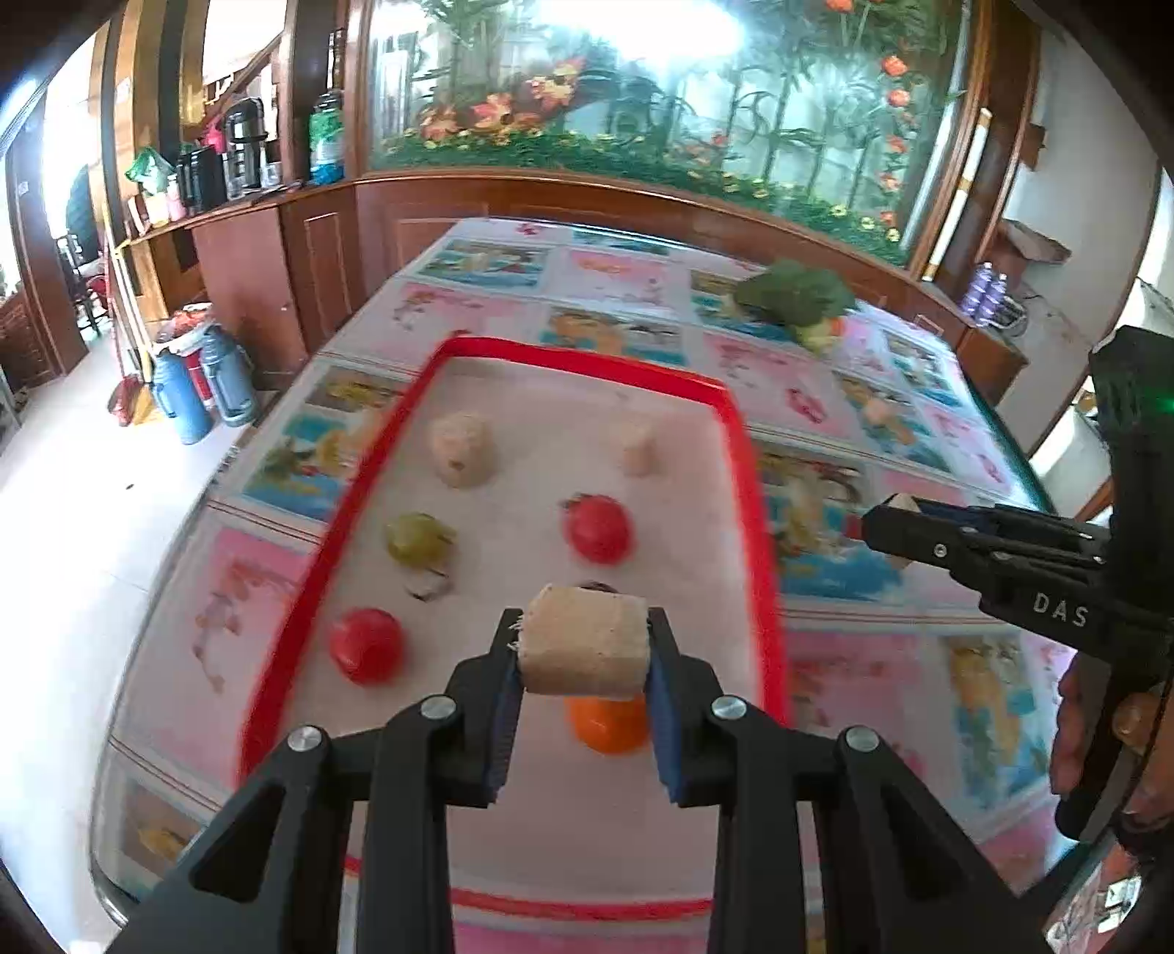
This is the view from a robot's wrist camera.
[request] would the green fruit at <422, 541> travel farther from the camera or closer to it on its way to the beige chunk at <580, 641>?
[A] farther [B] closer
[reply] B
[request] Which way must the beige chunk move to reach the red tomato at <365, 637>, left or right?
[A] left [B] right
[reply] A
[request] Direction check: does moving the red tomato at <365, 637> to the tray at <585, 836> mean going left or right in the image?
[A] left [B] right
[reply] B
